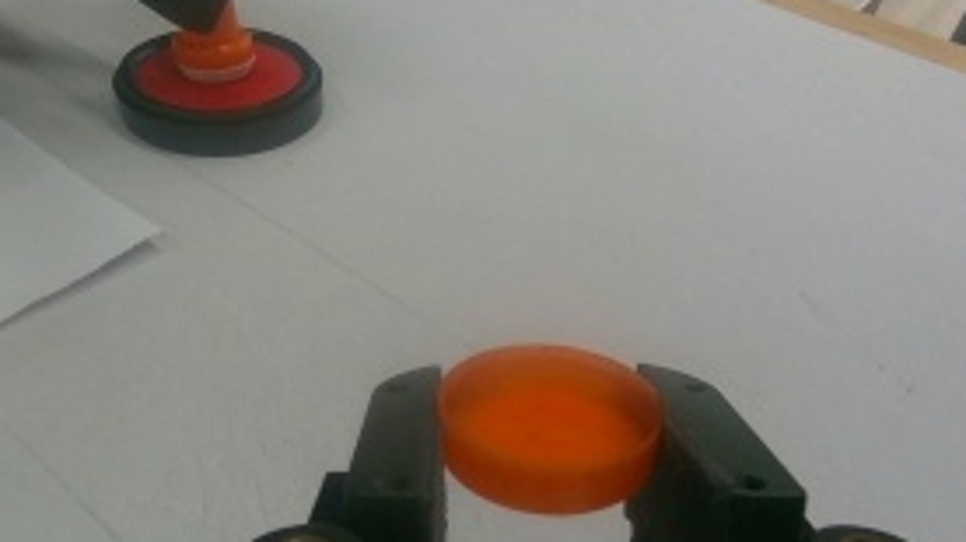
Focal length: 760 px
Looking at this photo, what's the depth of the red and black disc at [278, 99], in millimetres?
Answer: 249 mm
